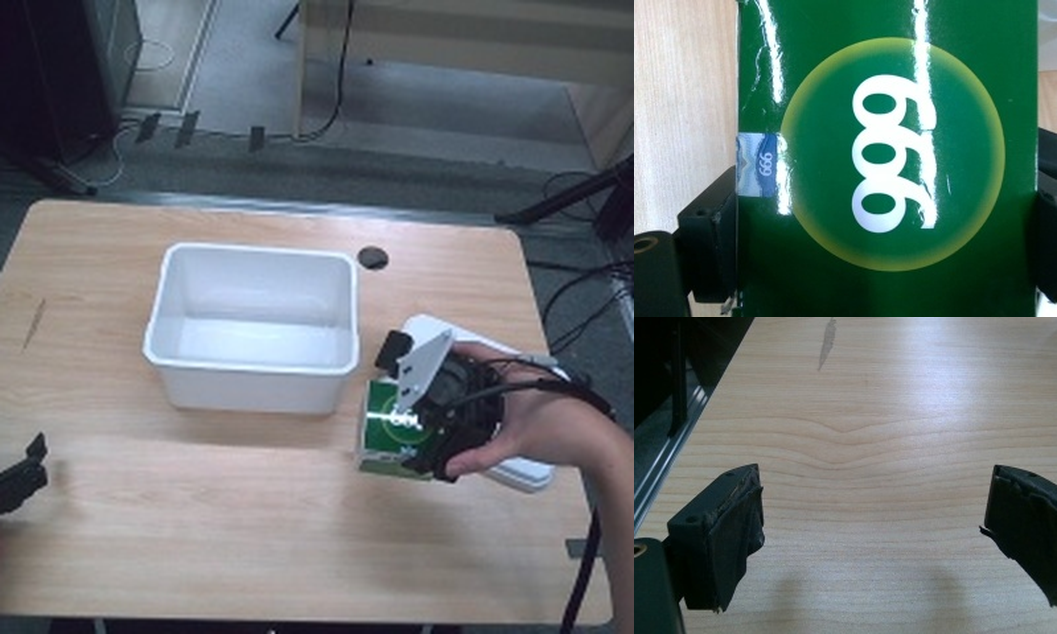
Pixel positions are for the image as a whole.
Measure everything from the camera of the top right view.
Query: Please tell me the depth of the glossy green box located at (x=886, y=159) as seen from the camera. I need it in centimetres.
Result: 7.3 cm.
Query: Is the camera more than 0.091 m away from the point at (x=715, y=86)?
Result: Yes.
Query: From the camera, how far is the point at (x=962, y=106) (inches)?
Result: 2.9 in.
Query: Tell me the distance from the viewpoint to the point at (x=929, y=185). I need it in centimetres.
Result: 7.3 cm.
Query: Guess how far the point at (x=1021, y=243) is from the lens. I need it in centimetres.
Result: 7.4 cm.
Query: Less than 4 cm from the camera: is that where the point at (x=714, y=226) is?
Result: No.
